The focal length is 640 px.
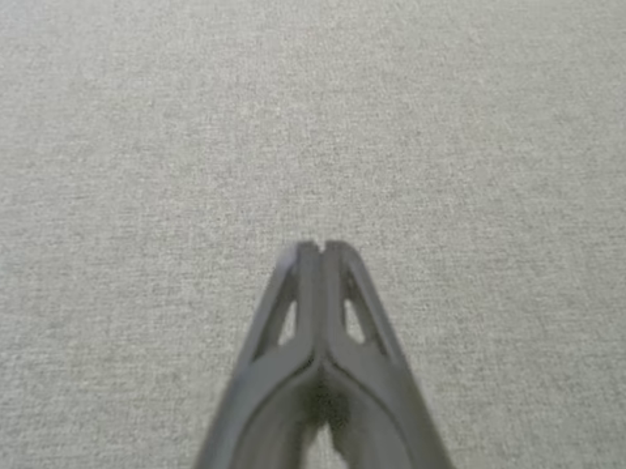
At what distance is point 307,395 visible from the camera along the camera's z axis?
0.077 meters

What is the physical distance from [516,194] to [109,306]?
0.151 metres

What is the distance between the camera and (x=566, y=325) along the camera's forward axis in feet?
0.660

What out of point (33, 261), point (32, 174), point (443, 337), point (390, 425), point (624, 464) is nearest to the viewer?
point (390, 425)

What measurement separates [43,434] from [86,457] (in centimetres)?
1.5

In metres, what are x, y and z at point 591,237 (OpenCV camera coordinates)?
(0.098, 0.001, 0.224)

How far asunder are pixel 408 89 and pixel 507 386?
0.147 metres

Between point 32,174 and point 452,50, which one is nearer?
point 32,174

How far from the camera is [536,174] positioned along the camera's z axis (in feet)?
0.806

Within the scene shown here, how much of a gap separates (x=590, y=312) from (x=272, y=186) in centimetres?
11.9

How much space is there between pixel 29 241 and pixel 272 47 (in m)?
0.155

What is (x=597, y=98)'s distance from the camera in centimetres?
27.9

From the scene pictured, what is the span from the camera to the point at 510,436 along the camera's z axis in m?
0.180

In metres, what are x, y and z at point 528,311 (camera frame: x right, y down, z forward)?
(0.069, 0.025, 0.205)

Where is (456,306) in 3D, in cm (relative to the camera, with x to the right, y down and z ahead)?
(4.6, 2.3, 20.7)

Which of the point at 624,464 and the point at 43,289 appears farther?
the point at 43,289

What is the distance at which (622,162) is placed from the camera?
0.822 ft

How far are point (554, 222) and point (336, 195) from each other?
8.0 cm

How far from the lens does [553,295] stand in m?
0.208

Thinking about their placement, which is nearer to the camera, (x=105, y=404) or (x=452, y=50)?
(x=105, y=404)

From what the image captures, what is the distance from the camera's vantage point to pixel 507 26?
1.084ft

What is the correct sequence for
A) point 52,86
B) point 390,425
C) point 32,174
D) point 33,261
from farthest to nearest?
point 52,86
point 32,174
point 33,261
point 390,425

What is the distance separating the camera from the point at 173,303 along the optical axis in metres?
0.208
